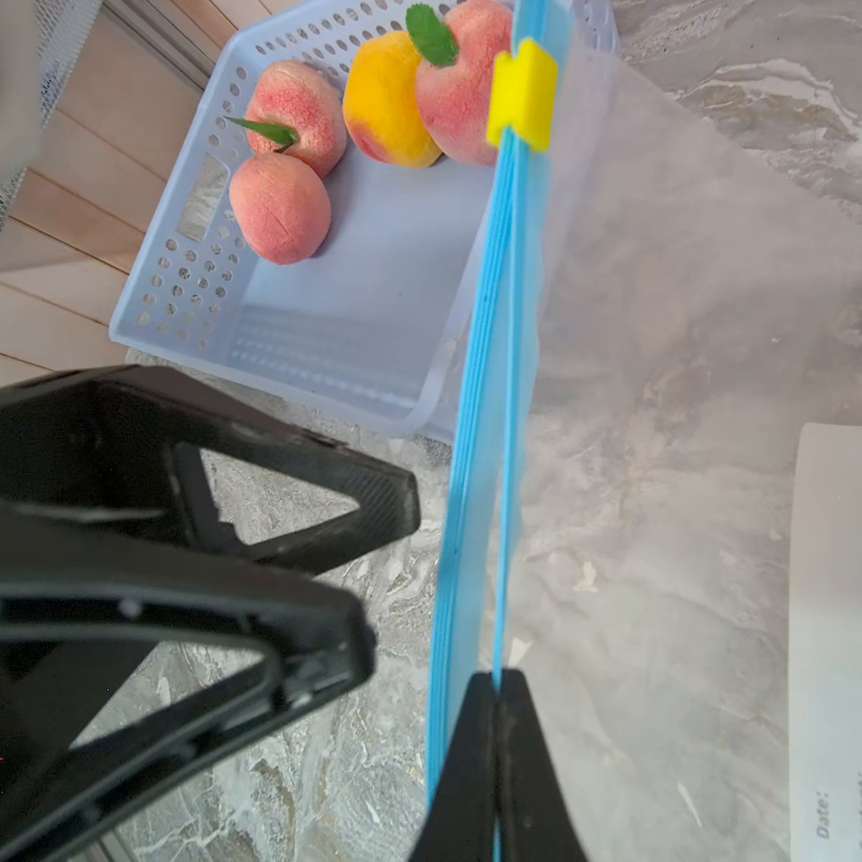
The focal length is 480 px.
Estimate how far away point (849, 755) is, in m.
0.163
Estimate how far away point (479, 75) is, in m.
0.263
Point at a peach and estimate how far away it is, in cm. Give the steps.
Pixel: (281, 205)
Edge pixels: (238, 224), (324, 189)
Size in the image = sqrt((324 - 238)^2 + (224 - 189)^2) = 93 px
True size ≈ 6.7 cm
Distance from the camera = focal length * true size / size in the image = 480 * 6.7 / 93 = 34.6 cm
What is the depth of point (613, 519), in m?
0.225
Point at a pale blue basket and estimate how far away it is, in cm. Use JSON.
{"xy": [339, 330], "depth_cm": 36.8}
